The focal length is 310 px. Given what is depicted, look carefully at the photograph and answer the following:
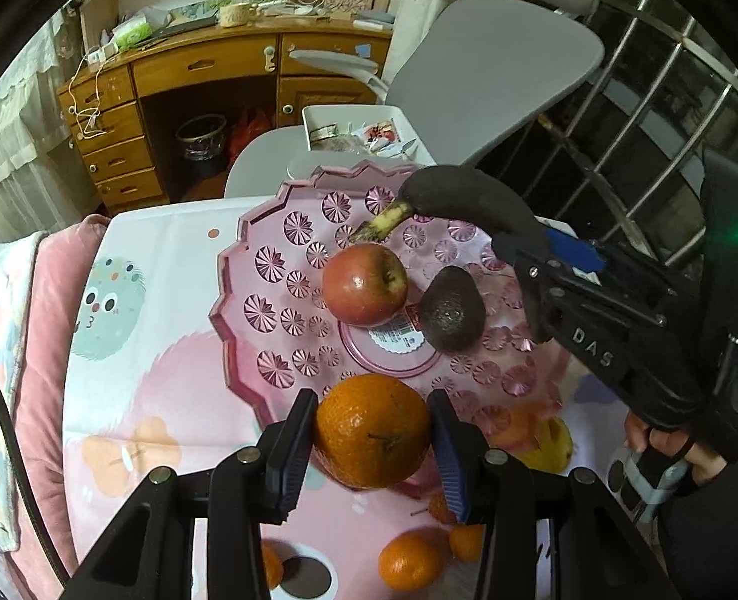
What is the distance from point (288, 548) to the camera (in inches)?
6.46

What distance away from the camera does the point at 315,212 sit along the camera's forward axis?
259 mm

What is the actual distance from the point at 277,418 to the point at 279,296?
0.100 metres

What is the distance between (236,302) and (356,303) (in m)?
0.083

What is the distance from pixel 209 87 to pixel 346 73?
2.574 ft

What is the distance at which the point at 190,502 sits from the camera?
2.24 inches

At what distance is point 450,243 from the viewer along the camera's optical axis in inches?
11.45

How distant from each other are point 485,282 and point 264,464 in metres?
0.255

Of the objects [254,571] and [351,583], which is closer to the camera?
[254,571]

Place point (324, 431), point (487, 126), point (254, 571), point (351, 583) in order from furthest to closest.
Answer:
point (487, 126) → point (351, 583) → point (324, 431) → point (254, 571)

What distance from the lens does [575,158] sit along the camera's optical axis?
0.482 metres

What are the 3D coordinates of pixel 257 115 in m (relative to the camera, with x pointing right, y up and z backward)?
(-0.451, 0.765, -1.046)

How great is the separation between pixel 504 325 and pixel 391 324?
102 mm

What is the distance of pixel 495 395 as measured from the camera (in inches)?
8.43

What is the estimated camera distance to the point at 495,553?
40mm

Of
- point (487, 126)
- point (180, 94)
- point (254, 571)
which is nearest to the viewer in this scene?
point (254, 571)

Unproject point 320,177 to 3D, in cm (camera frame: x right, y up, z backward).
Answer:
(-4.2, 10.7, -25.3)

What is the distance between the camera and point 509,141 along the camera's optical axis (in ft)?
2.235

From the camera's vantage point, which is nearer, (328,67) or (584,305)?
(584,305)

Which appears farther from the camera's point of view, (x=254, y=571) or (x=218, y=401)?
(x=218, y=401)

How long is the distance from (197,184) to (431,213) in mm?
1372

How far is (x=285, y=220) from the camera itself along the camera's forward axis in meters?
0.240

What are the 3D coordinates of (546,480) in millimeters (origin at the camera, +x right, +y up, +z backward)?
(49, -48, -63)
